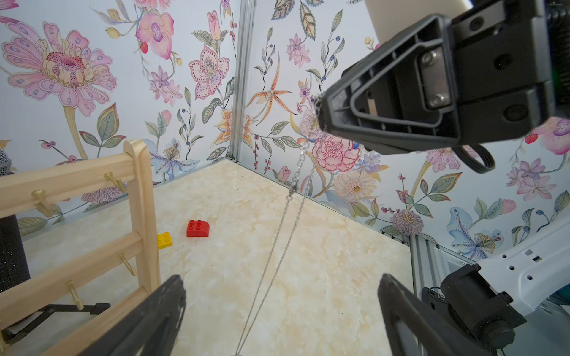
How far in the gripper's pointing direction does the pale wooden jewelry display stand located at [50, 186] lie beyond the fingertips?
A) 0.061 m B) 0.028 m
A
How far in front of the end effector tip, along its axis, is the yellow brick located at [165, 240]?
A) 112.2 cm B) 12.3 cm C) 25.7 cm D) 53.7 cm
C
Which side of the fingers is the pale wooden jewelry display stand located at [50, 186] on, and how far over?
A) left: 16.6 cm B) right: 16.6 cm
A
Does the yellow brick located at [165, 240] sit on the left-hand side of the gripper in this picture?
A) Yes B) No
A
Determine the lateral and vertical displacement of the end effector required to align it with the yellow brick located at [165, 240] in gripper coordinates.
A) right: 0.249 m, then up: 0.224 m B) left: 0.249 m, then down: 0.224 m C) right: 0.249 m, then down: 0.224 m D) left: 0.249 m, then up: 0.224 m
B
